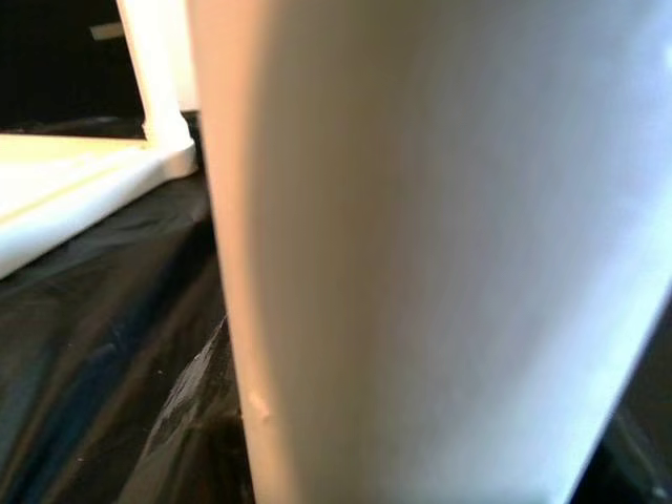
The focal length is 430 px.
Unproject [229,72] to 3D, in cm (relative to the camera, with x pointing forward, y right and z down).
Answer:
(4.3, -1.1, -1.8)

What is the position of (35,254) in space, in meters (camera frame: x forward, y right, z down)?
(0.332, -0.240, 0.006)

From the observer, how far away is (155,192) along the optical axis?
44.8cm

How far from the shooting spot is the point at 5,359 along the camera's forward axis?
205mm

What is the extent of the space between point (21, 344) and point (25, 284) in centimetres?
9.8

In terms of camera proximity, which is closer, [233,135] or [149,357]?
[233,135]

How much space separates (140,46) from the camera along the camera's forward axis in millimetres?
441

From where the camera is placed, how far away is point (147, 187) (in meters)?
0.458

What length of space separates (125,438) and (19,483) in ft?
0.116

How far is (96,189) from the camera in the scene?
405 millimetres

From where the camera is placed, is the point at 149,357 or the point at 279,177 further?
the point at 149,357

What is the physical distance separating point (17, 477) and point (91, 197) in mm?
298

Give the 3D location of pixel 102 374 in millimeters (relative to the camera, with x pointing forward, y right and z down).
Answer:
(199, -111, 61)

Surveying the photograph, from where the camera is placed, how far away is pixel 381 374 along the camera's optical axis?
0.051 m

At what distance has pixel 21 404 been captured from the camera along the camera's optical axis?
180mm

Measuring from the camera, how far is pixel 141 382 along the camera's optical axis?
196 millimetres

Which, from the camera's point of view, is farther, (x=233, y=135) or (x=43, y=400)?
(x=43, y=400)

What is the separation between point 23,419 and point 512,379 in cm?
20.3

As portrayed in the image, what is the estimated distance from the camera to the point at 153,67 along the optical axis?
17.79 inches

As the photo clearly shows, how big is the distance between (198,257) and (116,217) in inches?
5.88

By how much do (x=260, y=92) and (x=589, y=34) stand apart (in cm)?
3.1
